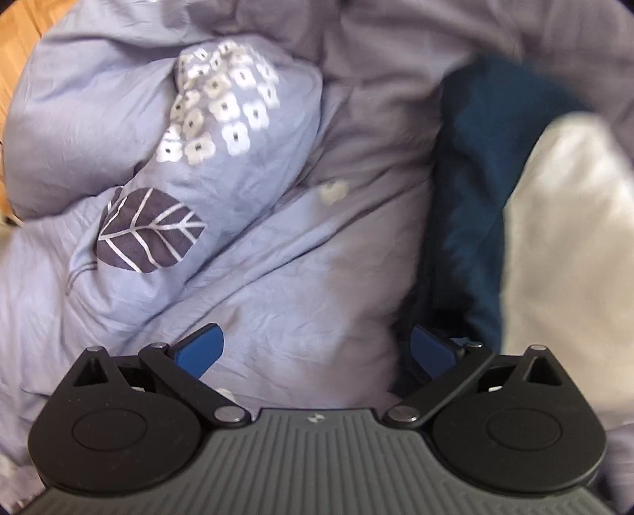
the point at x=296, y=43 distance from lens: 26.8 centimetres
the point at x=205, y=136 distance from lens: 18.9 centimetres
the point at x=145, y=196 distance from lens: 18.0 centimetres
the point at x=168, y=155 distance from lens: 18.6 centimetres
